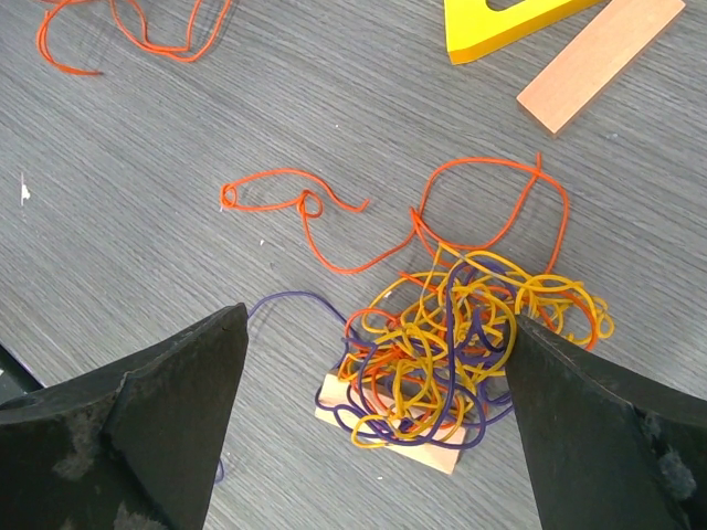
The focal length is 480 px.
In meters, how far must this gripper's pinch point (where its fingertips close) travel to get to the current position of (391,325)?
0.096

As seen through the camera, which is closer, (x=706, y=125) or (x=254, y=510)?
(x=706, y=125)

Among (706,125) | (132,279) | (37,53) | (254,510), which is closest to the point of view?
(706,125)

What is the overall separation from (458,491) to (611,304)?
11.8cm

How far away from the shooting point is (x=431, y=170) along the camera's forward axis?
245mm

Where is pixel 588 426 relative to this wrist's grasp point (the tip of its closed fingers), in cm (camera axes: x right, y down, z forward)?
(3.8, 1.3, -6.3)

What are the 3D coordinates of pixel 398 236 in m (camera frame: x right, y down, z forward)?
(0.024, -0.015, 0.251)

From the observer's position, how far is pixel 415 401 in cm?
22.1

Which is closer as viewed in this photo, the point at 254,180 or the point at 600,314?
the point at 600,314

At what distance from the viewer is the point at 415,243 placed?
247 mm

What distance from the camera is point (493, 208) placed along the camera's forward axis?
0.765ft

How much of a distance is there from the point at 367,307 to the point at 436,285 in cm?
4.0

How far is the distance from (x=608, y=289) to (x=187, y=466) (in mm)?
190

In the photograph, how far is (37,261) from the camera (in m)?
0.345

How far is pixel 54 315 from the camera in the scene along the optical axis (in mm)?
337

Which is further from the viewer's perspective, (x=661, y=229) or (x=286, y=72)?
(x=286, y=72)

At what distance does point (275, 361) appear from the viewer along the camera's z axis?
0.900ft

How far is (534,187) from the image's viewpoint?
227 millimetres

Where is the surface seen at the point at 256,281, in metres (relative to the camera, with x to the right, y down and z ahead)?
(-0.055, 0.009, 0.281)

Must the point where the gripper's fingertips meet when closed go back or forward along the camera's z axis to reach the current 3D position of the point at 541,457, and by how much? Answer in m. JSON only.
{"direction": "back", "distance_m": 0.038}

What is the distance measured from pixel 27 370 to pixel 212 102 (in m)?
0.232

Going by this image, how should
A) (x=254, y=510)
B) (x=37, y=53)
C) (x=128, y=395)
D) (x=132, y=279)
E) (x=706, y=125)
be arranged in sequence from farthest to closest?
1. (x=37, y=53)
2. (x=132, y=279)
3. (x=254, y=510)
4. (x=706, y=125)
5. (x=128, y=395)

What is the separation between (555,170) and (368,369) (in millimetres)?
132

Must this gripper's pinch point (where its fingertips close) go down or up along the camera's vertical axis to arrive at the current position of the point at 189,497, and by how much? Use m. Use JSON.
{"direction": "down", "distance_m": 0.035}

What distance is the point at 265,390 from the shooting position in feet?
0.905

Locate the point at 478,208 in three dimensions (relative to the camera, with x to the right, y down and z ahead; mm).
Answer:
(63, -29, 236)

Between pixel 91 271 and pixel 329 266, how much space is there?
18.3 cm
